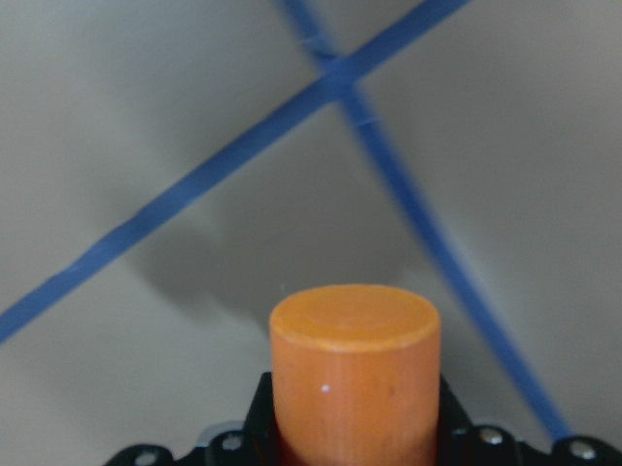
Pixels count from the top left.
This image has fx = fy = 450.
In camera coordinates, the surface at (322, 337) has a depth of 11.5 cm.
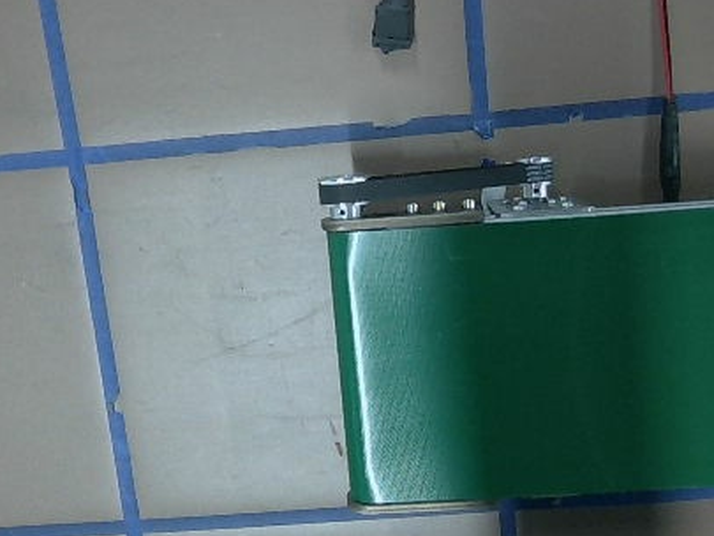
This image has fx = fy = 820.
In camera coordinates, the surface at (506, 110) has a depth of 46.4 cm.
